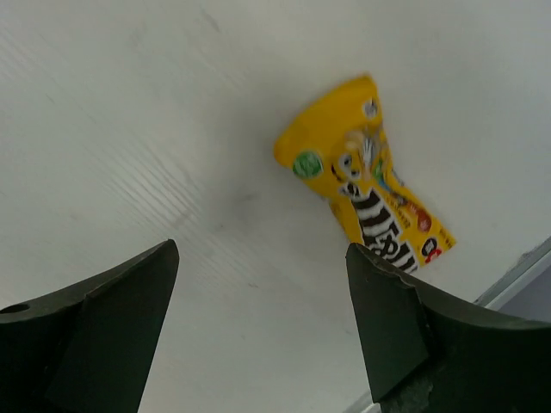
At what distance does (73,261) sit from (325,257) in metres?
0.158

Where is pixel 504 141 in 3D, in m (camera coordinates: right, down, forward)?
(0.136, -0.042, 0.198)

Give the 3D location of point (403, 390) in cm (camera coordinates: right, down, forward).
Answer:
(3.2, 4.5, 8.5)

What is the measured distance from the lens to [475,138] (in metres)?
0.197

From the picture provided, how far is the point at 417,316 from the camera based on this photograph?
76 mm

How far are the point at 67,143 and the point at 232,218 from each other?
0.334ft

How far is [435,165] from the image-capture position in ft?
0.658

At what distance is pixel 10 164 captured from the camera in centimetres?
19.0

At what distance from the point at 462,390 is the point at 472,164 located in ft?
0.571

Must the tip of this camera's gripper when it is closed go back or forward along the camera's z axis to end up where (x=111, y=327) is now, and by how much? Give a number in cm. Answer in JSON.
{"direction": "back", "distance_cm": 6.0}

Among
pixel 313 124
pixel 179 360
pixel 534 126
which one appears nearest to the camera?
pixel 313 124

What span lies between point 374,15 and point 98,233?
0.655ft

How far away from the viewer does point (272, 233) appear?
20.9cm

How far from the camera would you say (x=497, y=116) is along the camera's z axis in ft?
0.634

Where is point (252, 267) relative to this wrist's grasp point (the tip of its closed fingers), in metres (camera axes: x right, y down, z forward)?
(-0.008, 0.019, 0.066)

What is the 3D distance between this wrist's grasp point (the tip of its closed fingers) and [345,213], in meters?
0.060

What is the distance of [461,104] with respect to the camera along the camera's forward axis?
7.50 inches

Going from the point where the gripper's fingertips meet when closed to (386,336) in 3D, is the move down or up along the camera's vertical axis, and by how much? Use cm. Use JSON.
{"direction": "down", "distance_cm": 2.0}

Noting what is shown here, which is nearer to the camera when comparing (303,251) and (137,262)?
(137,262)

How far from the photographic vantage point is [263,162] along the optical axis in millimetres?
196

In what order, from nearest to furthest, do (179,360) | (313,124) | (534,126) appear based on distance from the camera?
(313,124) < (534,126) < (179,360)

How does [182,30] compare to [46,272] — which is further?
[46,272]

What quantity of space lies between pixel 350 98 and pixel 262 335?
0.163 meters

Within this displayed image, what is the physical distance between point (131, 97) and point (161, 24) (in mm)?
41

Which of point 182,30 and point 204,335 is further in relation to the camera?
point 204,335

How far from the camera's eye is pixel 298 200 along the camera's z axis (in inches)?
8.02

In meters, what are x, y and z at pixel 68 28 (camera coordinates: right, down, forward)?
(-0.106, -0.094, 0.171)
